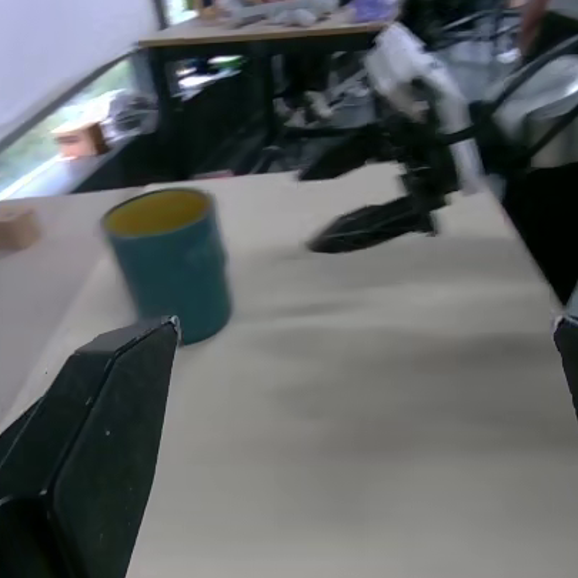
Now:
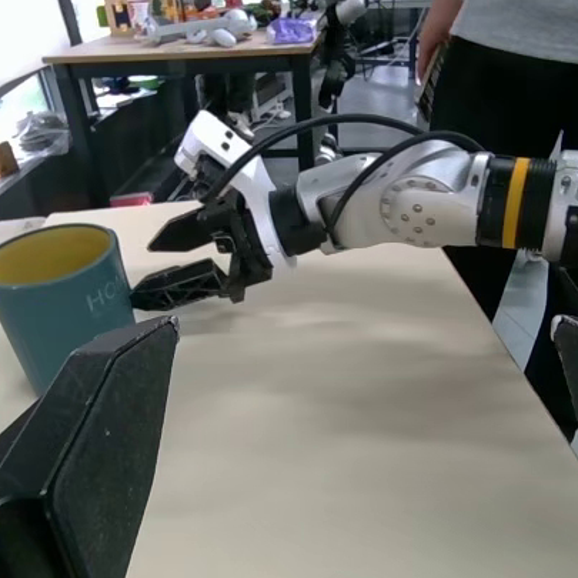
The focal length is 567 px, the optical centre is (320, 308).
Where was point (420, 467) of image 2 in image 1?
[479, 409]
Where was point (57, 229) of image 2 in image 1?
[162, 192]
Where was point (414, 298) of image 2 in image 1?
[482, 263]
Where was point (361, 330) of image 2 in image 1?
[430, 290]
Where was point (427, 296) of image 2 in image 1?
[494, 261]
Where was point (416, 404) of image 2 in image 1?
[478, 356]
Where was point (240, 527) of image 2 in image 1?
[315, 449]
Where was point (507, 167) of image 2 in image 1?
moved
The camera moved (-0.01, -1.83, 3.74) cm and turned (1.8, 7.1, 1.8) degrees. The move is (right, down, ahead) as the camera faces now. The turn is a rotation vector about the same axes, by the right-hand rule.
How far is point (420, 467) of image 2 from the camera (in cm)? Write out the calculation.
In image 1: (479, 409)
Lens distortion: small
Without the rotation = (479, 409) rotated by (-1.8, -7.1, -1.8) degrees = (409, 421)
Parallax in y = 421 - 467 = -46 px
Pixels from centre = 421 - 308 = 113 px
Depth = (focal length * move down - pixels from centre * move ahead) / parallax = (567 * (-1.83) - 113 * 3.74) / (-46) = (-1037.61 - 422.62) / (-46) = -1460.23 / (-46) = 31.7 cm
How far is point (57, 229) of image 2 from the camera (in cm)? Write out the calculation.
In image 1: (162, 192)
Lens distortion: small
Without the rotation = (162, 192) rotated by (-1.8, -7.1, -1.8) degrees = (81, 212)
Parallax in x = 81 - 57 = 24 px
Pixels from centre = 81 - 320 = -239 px
Depth = (focal length * move right - pixels from centre * move ahead) / parallax = (567 * (-0.01) - (-239) * 3.74) / 24 = (-5.67 - (-893.86)) / 24 = 888.19 / 24 = 37.0 cm
